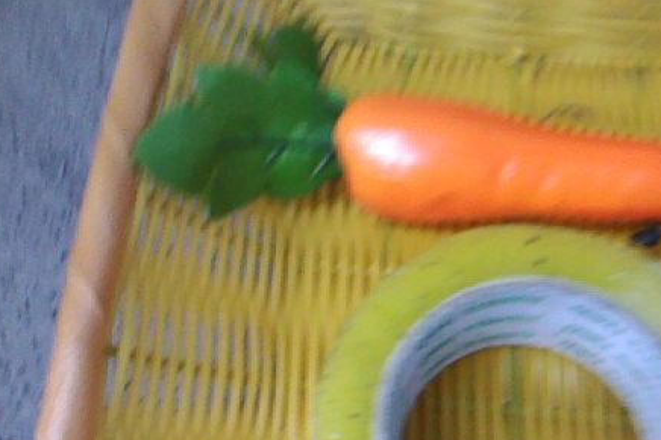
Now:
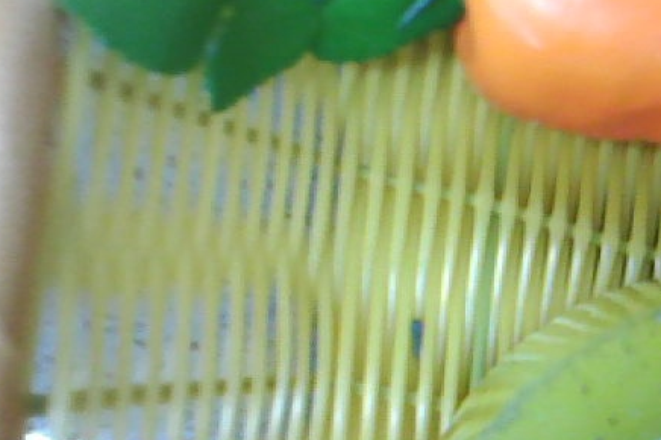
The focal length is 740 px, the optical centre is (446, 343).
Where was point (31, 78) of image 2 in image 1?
[118, 197]
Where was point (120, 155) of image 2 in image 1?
[159, 236]
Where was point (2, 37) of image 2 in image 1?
[106, 180]
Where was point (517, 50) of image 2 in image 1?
[367, 176]
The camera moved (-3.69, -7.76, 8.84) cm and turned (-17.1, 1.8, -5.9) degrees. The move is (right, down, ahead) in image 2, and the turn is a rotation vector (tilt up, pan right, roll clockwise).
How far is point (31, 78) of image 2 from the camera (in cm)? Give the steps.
Match in image 1: (118, 197)
Lens distortion: small
Corrected for the turn = (118, 197) rotated by (17.1, -1.8, 5.9) degrees = (79, -100)
Parallax in y = -100 - 78 = -178 px
Pixels from centre = -100 - 343 = -443 px
Depth = (focal length * move down - pixels from centre * move ahead) / parallax = (740 * (-7.76) - (-443) * 8.84) / (-178) = (-5742.4 - (-3916.12)) / (-178) = -1826.28 / (-178) = 10.3 cm
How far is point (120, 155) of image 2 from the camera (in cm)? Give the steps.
Match in image 1: (159, 236)
Lens distortion: small
Corrected for the turn = (159, 236) rotated by (17.1, -1.8, 5.9) degrees = (127, -45)
Parallax in y = -45 - 155 = -200 px
Pixels from centre = -45 - 343 = -388 px
Depth = (focal length * move down - pixels from centre * move ahead) / parallax = (740 * (-7.76) - (-388) * 8.84) / (-200) = (-5742.4 - (-3429.92)) / (-200) = -2312.48 / (-200) = 11.6 cm
